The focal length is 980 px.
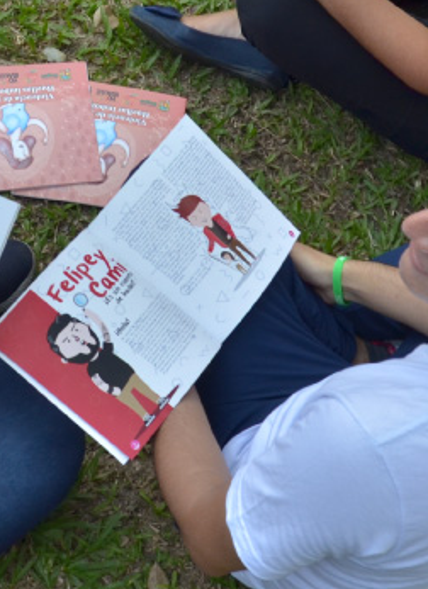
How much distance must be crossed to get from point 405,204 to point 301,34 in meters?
0.58

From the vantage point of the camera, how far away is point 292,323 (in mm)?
2288

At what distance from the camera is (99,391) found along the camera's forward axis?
2.27 metres

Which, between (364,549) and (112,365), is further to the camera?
(112,365)

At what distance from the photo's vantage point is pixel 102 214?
7.64ft

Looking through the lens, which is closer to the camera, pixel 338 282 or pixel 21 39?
pixel 338 282

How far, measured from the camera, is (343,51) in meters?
2.52

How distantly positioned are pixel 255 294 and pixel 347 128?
2.50 feet

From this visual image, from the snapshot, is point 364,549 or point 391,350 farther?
point 391,350

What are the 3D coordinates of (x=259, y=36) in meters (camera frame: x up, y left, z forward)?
(0.69, -0.12, 2.59)

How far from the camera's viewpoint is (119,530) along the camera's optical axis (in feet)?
7.98

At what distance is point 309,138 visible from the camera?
2810 millimetres

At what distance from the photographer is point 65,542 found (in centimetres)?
241

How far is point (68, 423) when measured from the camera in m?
2.28

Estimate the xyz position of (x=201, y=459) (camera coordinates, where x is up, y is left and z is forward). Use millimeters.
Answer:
(-348, 25, 2096)

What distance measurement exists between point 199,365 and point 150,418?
16 centimetres

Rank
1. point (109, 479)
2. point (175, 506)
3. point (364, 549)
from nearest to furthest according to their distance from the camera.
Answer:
point (364, 549) < point (175, 506) < point (109, 479)

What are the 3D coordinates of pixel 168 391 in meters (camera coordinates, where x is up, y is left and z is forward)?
(-0.22, 0.10, 2.23)

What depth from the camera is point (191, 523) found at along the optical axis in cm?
201

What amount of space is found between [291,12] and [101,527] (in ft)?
4.55

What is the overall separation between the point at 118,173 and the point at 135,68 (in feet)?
1.17

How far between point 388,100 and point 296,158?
13.9 inches

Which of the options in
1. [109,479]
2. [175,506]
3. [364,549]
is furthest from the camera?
[109,479]
